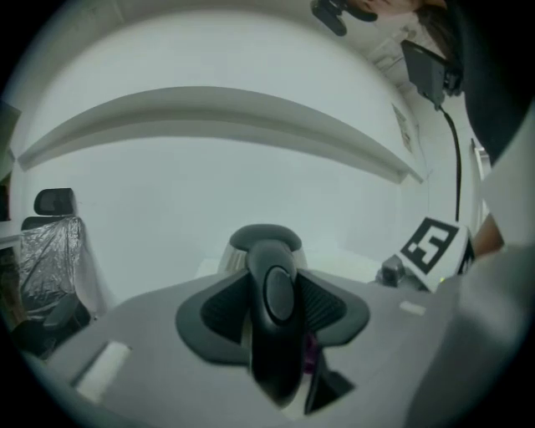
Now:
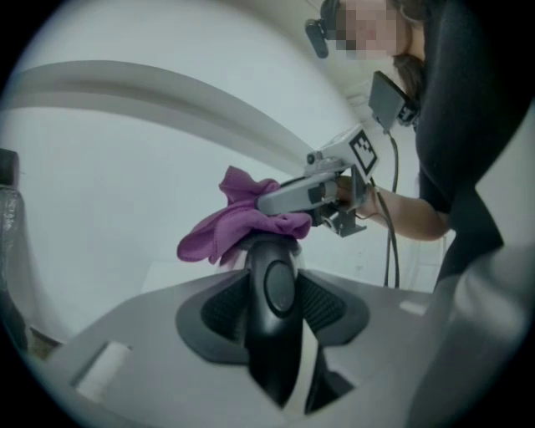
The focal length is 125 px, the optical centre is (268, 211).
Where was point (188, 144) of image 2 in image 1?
[225, 148]
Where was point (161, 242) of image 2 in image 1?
[214, 239]
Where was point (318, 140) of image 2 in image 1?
[359, 116]
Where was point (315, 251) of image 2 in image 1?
[368, 242]
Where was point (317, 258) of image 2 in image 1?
[370, 250]
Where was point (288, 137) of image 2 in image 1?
[325, 120]
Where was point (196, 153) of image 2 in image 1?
[234, 155]
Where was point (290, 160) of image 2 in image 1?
[330, 143]
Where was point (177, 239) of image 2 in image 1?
[227, 236]
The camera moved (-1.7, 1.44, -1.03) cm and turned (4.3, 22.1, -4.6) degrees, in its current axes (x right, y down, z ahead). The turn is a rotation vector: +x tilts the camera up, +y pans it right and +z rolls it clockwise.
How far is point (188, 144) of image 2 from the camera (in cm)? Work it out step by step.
Same point in image 1: (225, 148)
Lens distortion: too large to triangulate
Estimated depth ≈ 42.2 cm
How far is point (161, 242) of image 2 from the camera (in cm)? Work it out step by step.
Same point in image 1: (214, 239)
Lens distortion: too large to triangulate
Estimated depth ≈ 39.1 cm
